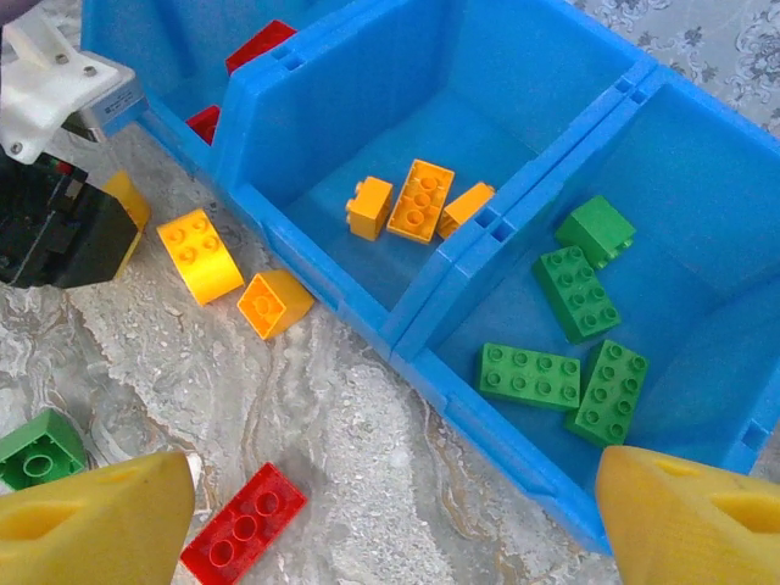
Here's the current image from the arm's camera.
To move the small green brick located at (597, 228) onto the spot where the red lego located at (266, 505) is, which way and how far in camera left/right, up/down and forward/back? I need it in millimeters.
Left by 213 mm; down by 162 mm; back by 71 mm
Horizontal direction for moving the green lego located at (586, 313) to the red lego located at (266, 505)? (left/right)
Left
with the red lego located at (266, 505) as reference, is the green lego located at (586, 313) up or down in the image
Up
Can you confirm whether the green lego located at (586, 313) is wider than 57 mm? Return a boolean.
False
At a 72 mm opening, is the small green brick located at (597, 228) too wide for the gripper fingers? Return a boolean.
False
